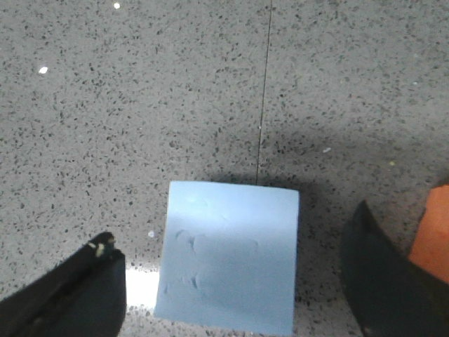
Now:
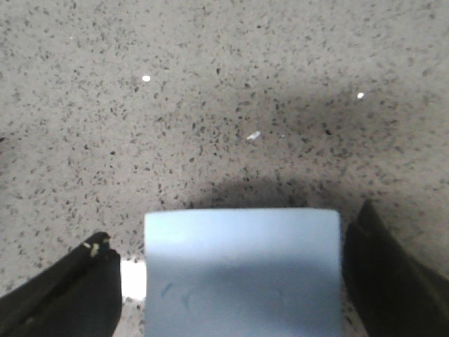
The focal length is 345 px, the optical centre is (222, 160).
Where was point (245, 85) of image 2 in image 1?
[41, 36]
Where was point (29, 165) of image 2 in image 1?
out of view
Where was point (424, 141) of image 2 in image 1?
[152, 76]
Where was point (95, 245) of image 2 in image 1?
on the gripper
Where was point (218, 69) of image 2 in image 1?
[25, 25]
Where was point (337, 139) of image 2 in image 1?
[97, 73]
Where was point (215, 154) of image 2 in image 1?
[14, 81]
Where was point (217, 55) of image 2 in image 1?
[26, 16]
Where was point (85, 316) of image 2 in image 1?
on the gripper
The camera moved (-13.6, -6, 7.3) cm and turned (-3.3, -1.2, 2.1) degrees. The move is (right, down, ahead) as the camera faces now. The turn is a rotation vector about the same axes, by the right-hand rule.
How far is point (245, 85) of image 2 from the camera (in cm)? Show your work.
Same point in image 1: (41, 36)
Lens distortion: small
Without the rotation = (41, 36) rotated by (3.3, 1.2, -2.1) degrees = (41, 21)
Parallax in x = 41 - 245 = -204 px
Pixels from centre = 41 - 222 = -181 px
Depth = (focal length * move right - pixels from centre * move ahead) / parallax = (345 * (-13.6) - (-181) * 7.3) / (-204) = (-4692 - (-1321.3)) / (-204) = -3370.7 / (-204) = 16.5 cm
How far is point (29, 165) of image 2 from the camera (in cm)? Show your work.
Same point in image 1: out of view, so can't triangulate
Estimated depth ~ 17.4 cm
